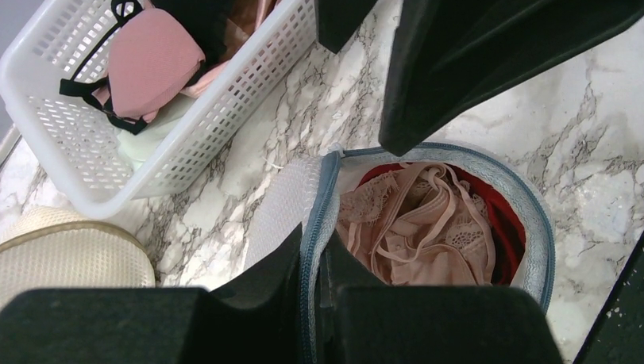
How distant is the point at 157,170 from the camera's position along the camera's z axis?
0.29 meters

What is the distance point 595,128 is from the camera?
28.0 centimetres

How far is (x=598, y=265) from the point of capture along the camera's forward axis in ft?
0.85

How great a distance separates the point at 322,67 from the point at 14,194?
471 millimetres

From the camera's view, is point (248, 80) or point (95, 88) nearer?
point (248, 80)

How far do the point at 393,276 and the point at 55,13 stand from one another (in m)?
0.45

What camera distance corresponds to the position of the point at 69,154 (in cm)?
34.4

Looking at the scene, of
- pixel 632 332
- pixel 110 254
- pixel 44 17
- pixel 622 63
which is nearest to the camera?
pixel 632 332

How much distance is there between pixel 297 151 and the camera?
36.4cm

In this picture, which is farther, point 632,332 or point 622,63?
point 622,63

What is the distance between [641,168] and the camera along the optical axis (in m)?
0.26

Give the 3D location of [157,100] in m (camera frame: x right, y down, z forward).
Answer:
(-0.173, -0.086, 0.365)

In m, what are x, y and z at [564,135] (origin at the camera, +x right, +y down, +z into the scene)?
(0.207, -0.040, 0.287)

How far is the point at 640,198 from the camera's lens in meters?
0.26

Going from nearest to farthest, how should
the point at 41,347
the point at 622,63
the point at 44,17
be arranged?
the point at 41,347 → the point at 622,63 → the point at 44,17

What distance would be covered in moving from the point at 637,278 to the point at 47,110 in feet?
1.88

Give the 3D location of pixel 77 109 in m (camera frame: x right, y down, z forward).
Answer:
(-0.295, -0.087, 0.418)

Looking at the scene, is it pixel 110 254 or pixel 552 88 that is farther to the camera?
pixel 110 254

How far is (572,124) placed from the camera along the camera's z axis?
0.29 meters

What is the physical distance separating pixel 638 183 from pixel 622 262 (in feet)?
0.21

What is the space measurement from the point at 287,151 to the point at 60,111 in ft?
0.87

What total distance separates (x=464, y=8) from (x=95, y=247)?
0.38m

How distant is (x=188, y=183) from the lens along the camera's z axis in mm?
383
